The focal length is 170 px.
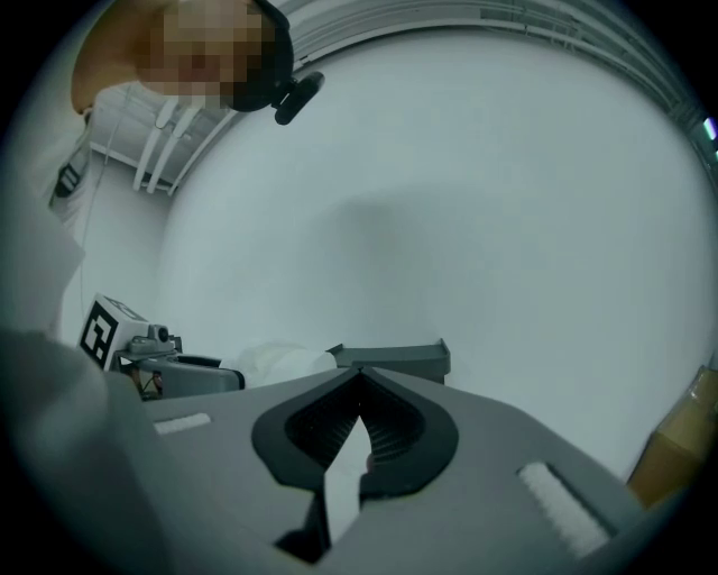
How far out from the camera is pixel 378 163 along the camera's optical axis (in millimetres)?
312

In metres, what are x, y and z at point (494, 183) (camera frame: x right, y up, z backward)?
(0.241, 0.184, -0.231)

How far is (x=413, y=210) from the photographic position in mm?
276

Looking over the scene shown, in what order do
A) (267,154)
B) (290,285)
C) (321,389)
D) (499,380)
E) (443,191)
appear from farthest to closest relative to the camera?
(267,154) > (290,285) > (443,191) > (499,380) > (321,389)

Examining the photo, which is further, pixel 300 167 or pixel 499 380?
pixel 300 167

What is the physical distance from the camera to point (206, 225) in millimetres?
578

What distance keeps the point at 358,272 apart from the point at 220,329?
488mm

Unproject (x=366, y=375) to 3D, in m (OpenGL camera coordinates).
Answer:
(0.003, -0.054, -0.095)

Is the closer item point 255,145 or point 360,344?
point 360,344

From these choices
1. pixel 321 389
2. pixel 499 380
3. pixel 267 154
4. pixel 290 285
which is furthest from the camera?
pixel 267 154

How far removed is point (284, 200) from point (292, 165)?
123 mm

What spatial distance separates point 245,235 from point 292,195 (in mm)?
194

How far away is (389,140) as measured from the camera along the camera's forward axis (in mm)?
311

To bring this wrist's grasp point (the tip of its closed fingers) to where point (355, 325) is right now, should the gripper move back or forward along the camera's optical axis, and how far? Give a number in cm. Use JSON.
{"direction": "forward", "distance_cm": 18.1}

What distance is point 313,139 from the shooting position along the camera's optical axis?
1.302 ft

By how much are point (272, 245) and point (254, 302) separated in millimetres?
150

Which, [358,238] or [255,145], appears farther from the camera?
[255,145]

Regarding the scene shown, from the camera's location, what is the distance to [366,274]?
0.291 m

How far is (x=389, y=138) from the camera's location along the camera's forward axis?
0.312 meters

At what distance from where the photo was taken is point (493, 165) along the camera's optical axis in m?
0.233

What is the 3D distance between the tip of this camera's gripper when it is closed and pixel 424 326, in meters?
0.179

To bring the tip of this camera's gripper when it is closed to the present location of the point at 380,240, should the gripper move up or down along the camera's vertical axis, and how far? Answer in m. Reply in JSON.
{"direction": "up", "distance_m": 0.131}

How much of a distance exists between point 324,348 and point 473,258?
0.982 feet

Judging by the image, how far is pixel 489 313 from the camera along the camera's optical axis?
0.219 m

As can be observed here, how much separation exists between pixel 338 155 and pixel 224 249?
462 mm

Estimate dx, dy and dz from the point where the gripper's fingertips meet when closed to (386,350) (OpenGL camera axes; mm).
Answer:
(47, -48, -143)

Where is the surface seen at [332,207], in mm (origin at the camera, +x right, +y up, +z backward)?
(-58, 164, -334)
